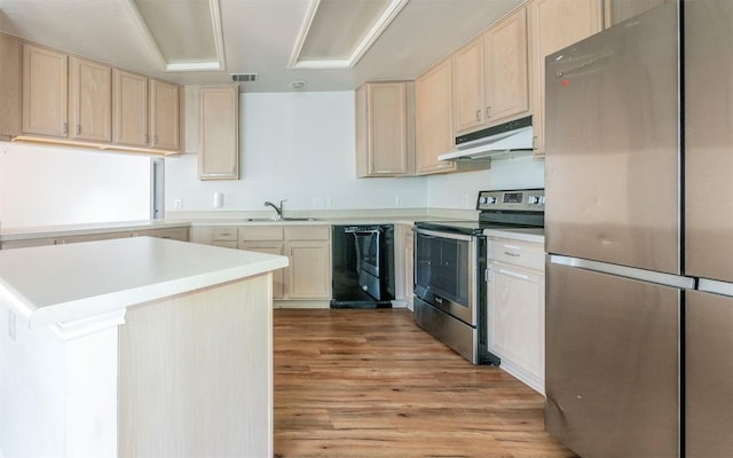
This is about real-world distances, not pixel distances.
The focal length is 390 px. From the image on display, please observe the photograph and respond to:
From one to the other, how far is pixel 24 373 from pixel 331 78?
356 centimetres

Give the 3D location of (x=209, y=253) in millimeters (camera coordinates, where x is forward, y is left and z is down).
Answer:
(1401, 561, 88)

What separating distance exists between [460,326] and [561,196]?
4.61 feet

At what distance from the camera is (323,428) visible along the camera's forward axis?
185 cm

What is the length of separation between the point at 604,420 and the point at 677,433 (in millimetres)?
263

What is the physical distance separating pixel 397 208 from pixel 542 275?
2614 millimetres

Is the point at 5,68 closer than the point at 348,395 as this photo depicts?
No

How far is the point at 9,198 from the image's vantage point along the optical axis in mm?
5227

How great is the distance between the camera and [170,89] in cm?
411

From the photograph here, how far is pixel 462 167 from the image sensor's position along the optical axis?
3.55 meters

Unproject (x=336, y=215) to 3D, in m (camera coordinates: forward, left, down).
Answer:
(4.55, 0.35, -0.15)

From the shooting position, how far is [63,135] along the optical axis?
11.0 feet

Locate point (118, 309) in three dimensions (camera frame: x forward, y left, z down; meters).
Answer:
(0.86, 0.54, 0.18)

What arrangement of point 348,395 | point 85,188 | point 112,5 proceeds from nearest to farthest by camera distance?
point 348,395
point 112,5
point 85,188

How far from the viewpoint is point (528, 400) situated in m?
2.12

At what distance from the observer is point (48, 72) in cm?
324

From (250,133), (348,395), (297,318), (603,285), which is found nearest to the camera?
(603,285)

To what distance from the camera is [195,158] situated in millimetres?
4391

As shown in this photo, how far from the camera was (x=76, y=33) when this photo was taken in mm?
2988

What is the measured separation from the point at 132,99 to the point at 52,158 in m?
2.78

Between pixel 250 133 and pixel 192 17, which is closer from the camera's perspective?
pixel 192 17

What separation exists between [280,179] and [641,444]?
3965 mm

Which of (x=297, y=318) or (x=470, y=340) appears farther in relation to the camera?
(x=297, y=318)
